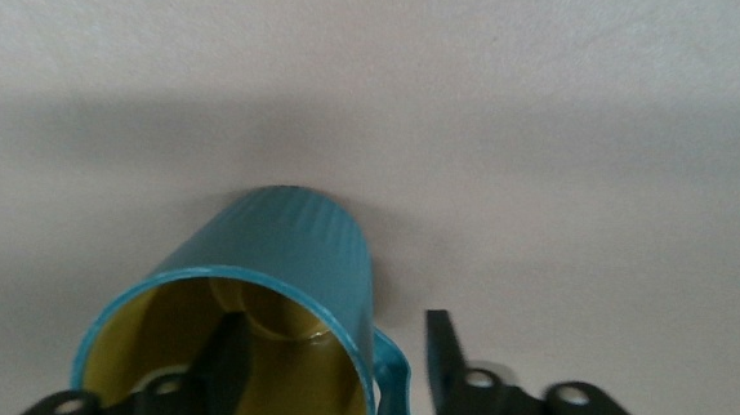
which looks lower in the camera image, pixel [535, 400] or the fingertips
pixel [535, 400]
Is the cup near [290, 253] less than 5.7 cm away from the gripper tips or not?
yes
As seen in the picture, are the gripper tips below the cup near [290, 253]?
yes
